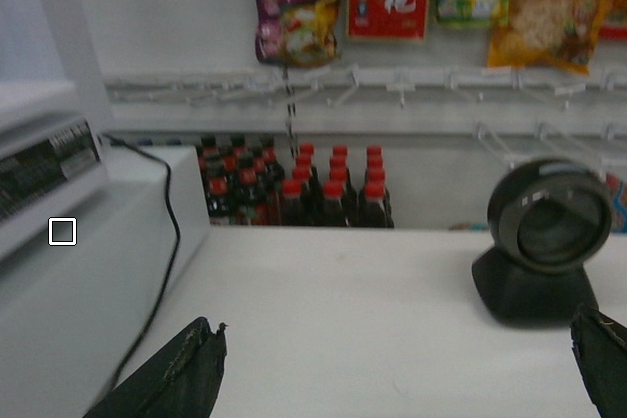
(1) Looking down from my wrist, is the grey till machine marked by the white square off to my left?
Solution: Yes.
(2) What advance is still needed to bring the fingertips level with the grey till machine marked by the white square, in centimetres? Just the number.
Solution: 18.9
